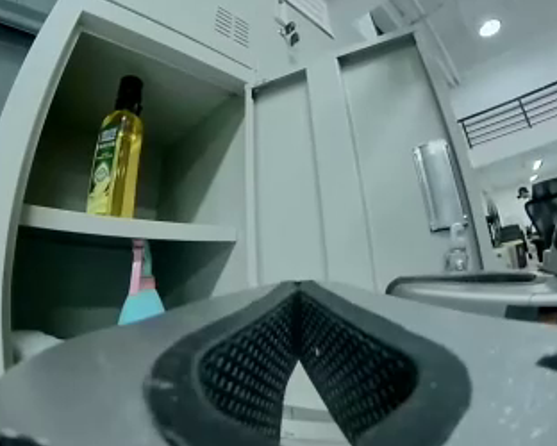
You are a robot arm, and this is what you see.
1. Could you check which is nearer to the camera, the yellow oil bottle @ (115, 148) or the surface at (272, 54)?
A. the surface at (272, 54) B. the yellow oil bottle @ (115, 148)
B
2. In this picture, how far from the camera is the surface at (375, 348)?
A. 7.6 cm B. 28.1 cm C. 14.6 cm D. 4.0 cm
A
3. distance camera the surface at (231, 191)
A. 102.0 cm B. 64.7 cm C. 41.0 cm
C
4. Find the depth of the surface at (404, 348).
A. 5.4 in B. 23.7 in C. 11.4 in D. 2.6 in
D
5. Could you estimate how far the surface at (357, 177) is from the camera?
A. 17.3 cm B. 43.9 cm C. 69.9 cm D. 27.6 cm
D
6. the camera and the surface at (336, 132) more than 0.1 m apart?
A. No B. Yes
B
